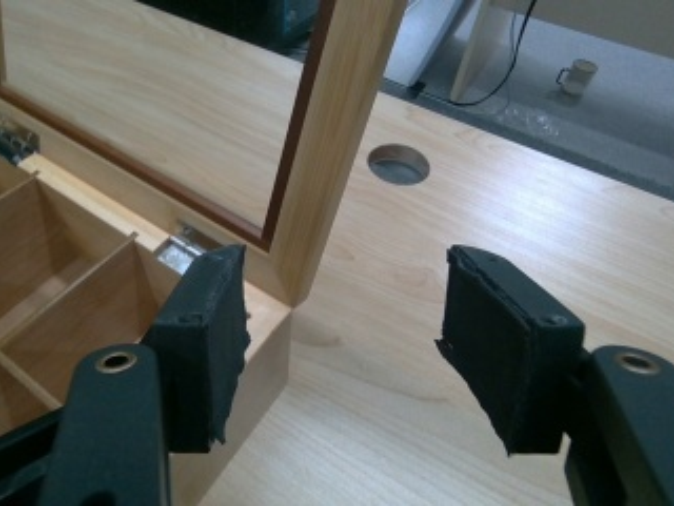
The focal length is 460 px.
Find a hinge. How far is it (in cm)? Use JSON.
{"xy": [7, 140], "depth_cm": 24.5}
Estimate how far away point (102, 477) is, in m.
0.048
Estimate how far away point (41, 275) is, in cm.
26.1
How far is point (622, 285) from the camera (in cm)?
29.8
